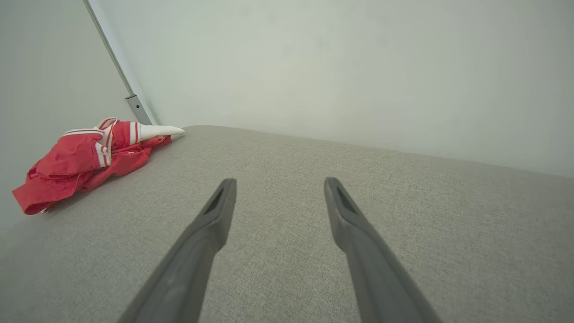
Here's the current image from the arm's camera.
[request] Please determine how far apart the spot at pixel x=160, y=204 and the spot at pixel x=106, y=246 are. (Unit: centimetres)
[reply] 7.0 cm
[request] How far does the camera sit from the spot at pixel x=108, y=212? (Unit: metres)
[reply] 0.287 m
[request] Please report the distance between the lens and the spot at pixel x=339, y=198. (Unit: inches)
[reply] 3.6 in
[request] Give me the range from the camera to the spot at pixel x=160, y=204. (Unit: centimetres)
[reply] 27.9 cm
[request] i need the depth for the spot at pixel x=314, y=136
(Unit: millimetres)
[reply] 556 mm
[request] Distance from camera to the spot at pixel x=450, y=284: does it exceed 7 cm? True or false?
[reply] true
